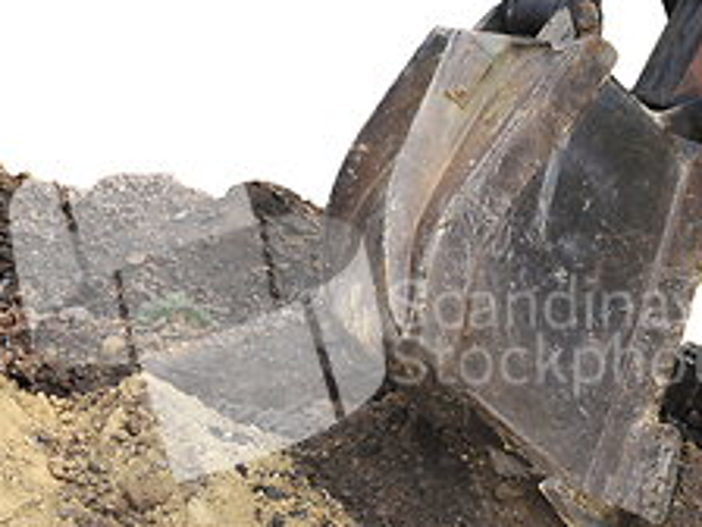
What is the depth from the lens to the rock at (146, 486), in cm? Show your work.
Edge pixels: (119, 485), (174, 485)
True span parallel to the image plane ≈ 16.5 cm
Span in pixels = 174 − 119 = 55 px
Focal length ≈ 1260 px
Distance = focal length × true span / span in pixels = 1260 × 16.5 / 55 = 378.0 cm
